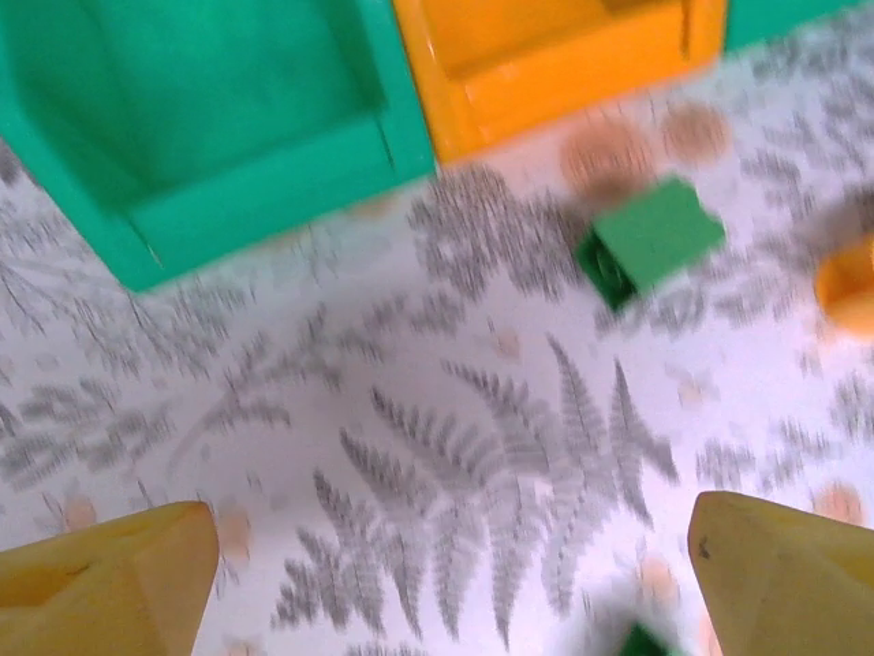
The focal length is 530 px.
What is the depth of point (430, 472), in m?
0.199
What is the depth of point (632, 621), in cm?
18.6
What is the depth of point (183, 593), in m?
0.084
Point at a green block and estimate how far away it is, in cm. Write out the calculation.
Location: (649, 239)
Edges: (624, 202), (669, 275)
Size in pixels = √((669 − 624)² + (275 − 202)²) = 86 px
True size ≈ 3.1 cm
Depth = focal length × true size ÷ size in pixels = 530 × 3.1 ÷ 86 = 19.1 cm
